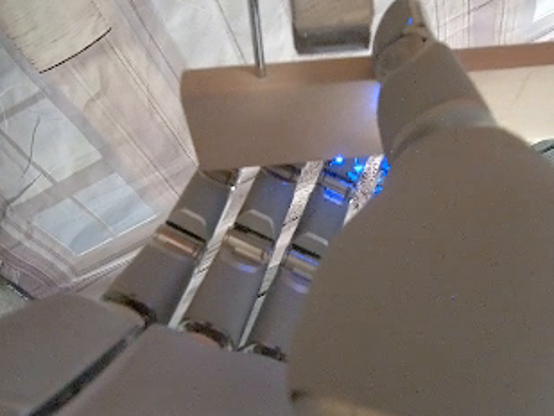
Prompt: Who is nearer to the camera, pixel (24, 251) or pixel (192, 22)?
Response: pixel (192, 22)

Prompt: Which sits further from the lens, pixel (131, 131) or pixel (88, 17)?
Response: pixel (131, 131)

Prompt: Tell me the distance from the viewpoint to pixel (226, 26). (Unit: centimetres)
Response: 59.0

Prompt: What's the camera depth reading for pixel (65, 58)? (Unit: centimetres)
Response: 57.8

Prompt: For this image, determine the depth of pixel (463, 8). (Unit: centimetres)
Response: 63.2

Prompt: How far off is pixel (226, 26) from pixel (88, 17)? (Unit: centimetres)
Response: 17.2

